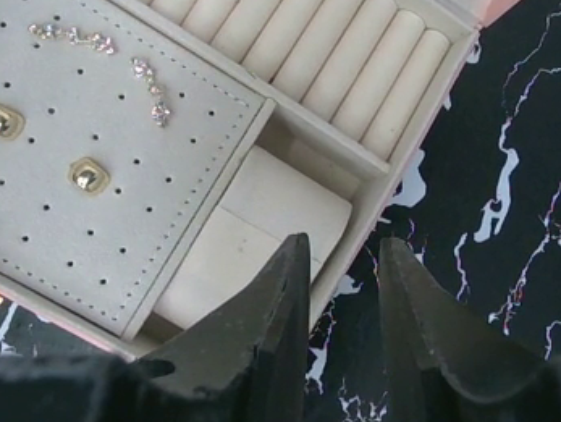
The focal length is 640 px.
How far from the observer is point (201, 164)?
228 mm

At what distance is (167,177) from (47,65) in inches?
2.16

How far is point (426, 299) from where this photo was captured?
3.97 inches

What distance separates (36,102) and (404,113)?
0.435ft

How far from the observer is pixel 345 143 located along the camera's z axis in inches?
9.17

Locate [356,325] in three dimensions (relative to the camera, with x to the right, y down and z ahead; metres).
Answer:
(0.038, 0.056, 0.313)

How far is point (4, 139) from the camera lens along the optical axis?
0.218 meters

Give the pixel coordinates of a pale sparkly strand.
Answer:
(94, 39)

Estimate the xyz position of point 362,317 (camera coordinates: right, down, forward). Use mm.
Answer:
(41, 52, 313)

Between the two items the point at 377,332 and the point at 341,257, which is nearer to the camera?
the point at 341,257

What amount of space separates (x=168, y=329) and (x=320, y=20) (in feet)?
0.419

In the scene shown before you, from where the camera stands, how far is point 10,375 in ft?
0.119

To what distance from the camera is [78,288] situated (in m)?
0.221

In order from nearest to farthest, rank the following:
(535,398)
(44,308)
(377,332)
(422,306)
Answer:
(535,398) → (422,306) → (44,308) → (377,332)

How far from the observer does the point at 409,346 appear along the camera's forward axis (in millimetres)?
93

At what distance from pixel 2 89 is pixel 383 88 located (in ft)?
0.444

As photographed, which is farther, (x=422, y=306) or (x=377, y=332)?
(x=377, y=332)

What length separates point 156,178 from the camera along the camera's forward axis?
8.88 inches
